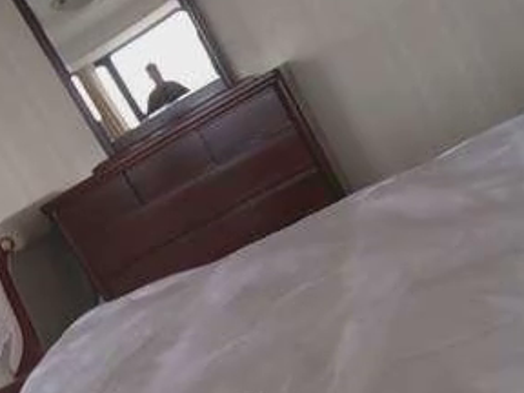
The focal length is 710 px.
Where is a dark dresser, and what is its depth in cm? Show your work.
Location: (235, 170)
Edge pixels: (75, 250), (310, 130)
Apparent span = sqrt((310 - 75)^2 + (250 - 130)^2) = 264 px
True span ≈ 110.5 cm
Depth = focal length * true span / apparent span = 710 * 110.5 / 264 = 297.2 cm
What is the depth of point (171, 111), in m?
3.208
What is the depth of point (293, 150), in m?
2.808
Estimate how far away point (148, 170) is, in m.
2.890
